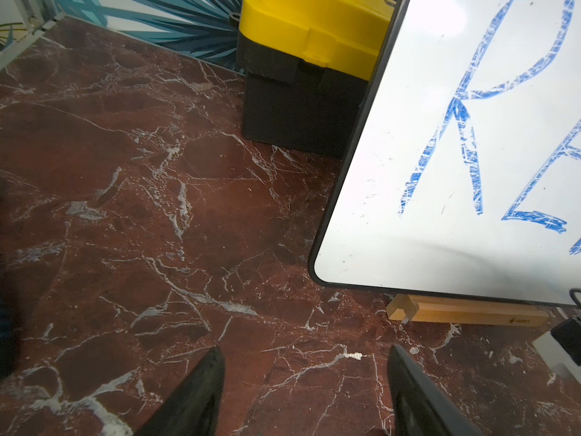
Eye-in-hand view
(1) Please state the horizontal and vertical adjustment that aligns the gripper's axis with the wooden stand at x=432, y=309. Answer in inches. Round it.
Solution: 5 in to the right; 4 in down
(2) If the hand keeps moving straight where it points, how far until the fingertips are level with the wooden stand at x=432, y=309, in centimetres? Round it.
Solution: 11 cm
